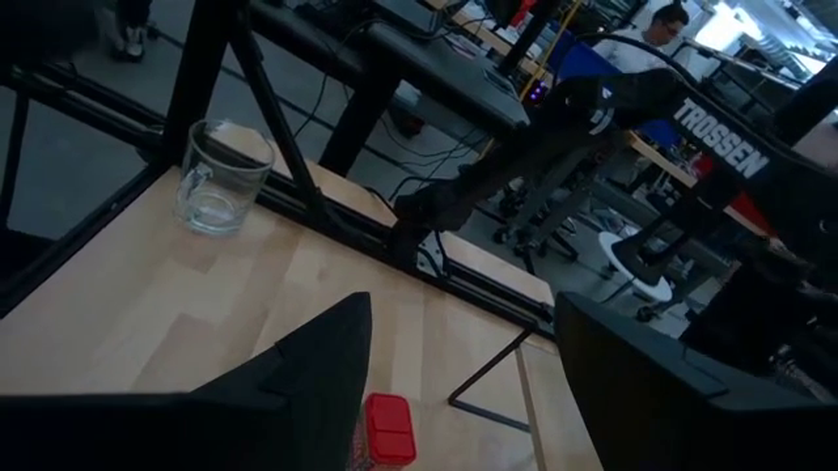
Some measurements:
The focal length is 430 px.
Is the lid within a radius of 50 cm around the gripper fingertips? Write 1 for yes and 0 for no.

1

